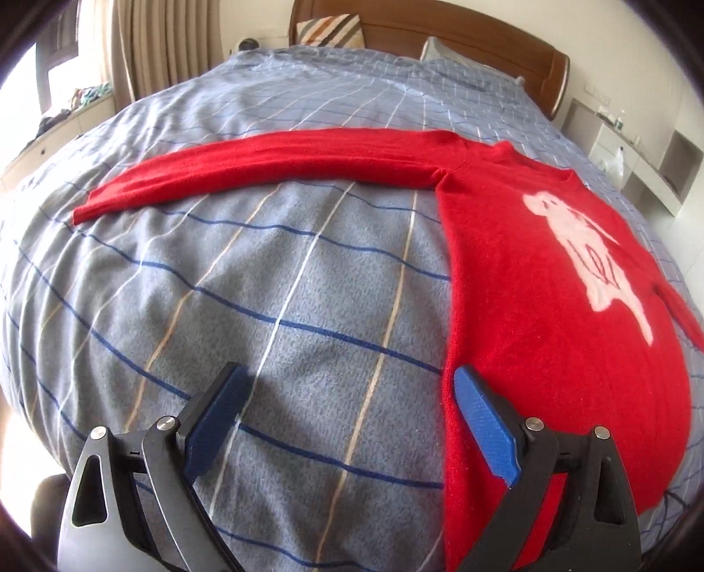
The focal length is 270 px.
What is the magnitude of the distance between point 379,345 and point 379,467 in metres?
0.05

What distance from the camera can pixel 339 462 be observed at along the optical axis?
0.09 metres

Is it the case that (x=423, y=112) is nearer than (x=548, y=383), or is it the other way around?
(x=548, y=383)

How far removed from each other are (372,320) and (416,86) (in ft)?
3.02

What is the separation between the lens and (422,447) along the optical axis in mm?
91

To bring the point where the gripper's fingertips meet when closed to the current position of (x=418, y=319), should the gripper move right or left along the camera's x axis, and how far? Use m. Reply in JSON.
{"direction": "right", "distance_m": 0.033}

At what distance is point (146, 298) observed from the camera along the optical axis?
0.359 ft

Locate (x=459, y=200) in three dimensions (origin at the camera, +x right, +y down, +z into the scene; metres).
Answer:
(0.085, -0.070, 0.187)

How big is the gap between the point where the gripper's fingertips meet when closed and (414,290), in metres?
0.05

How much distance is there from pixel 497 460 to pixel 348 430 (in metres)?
0.06

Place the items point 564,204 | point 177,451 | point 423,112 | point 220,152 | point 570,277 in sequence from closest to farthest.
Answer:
point 177,451, point 570,277, point 220,152, point 564,204, point 423,112

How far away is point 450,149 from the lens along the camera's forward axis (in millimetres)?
268

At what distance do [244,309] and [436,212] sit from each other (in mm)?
143

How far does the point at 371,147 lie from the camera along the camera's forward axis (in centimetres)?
23.0

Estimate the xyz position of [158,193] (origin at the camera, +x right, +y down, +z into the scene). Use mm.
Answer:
(-145, -75, 160)

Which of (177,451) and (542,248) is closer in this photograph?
(177,451)

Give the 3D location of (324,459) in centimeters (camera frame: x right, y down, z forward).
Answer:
(-0.9, 6.2, 8.7)

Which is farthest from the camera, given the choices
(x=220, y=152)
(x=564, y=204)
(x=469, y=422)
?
(x=564, y=204)

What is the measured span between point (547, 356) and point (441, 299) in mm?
67

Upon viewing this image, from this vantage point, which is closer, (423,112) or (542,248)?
(542,248)

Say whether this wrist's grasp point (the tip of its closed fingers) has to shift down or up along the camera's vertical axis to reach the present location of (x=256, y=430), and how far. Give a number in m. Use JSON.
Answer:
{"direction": "down", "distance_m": 0.018}

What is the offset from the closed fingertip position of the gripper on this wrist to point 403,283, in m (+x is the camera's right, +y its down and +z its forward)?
(0.028, -0.040, 0.005)

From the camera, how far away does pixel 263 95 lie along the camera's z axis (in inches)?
13.83

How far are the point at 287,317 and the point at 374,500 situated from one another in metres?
0.09

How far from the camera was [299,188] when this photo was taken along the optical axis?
0.571 feet

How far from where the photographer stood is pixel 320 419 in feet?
0.31

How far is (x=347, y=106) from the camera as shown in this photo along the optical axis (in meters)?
0.34
